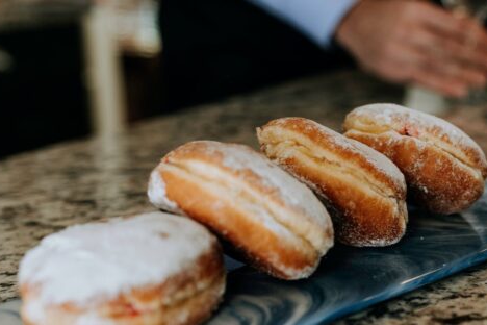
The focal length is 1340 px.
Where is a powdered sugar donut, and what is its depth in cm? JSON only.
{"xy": [246, 205], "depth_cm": 61.5}
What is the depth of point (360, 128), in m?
0.744
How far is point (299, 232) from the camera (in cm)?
62.2
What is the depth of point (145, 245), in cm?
57.7
